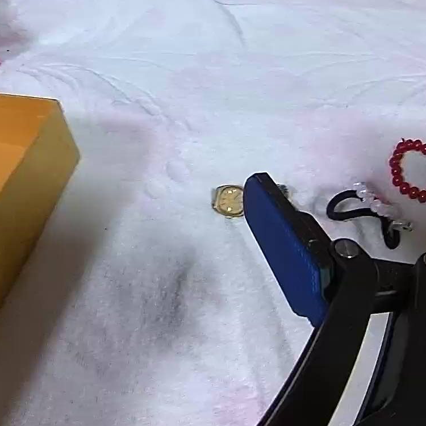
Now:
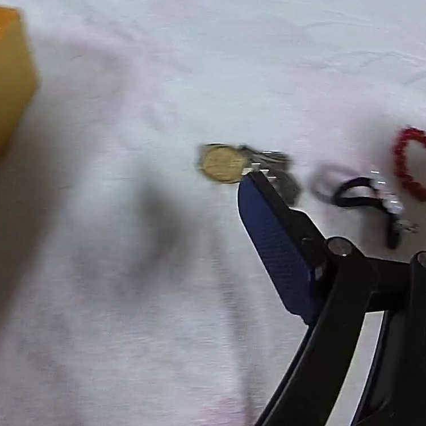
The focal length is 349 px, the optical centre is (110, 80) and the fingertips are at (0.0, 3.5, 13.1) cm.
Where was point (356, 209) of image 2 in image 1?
[355, 220]
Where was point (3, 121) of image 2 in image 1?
[52, 185]
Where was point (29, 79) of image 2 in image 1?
[70, 153]
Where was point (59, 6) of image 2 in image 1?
[92, 93]
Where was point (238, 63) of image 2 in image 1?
[243, 118]
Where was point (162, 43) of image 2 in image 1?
[178, 112]
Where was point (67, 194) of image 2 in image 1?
[104, 234]
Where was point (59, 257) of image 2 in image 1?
[99, 279]
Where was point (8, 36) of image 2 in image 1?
[52, 120]
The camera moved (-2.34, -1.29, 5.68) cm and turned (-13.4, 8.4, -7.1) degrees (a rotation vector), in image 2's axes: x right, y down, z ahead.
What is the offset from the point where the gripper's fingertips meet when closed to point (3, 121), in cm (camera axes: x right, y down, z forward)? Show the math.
Match in image 1: (52, 185)
Lens distortion: too large to triangulate
Depth ≈ 18.9 cm
Right of the camera ≈ -6.0 cm
Down from the camera ≈ 2.3 cm
From the fingertips = (right, down, depth) - fingertips = (-6.0, 2.3, 18.9) - (0.0, 3.5, 13.1) = (-6.0, -1.2, 5.8) cm
Between the fingers? no
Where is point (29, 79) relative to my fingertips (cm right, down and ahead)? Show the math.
Match in image 1: (70, 153)
Lens distortion: small
Corrected for the turn = (70, 153) rotated by (13.4, -8.4, 7.1) degrees = (14, 63)
Disparity in y = 63 - 79 = -16 px
Pixels from centre = 63 - 80 = -17 px
Depth = (focal length · move down - pixels from centre · move ahead) / disparity = (349 · (-1.29) - (-17) · 5.68) / (-16) = (-450.21 - (-96.56)) / (-16) = -353.65 / (-16) = 22.1 cm
Right of the camera = (x - centre x) · depth / focal length = (29 - 110) · 22.1 / 349 = -5.1 cm
Down from the camera = (y - centre y) · depth / focal length = (79 - 80) · 22.1 / 349 = -0.1 cm
From the fingertips = (right, down, depth) - fingertips = (-5.1, -0.1, 22.1) - (0.0, 3.5, 13.1) = (-5.1, -3.6, 9.0) cm
Between the fingers? no
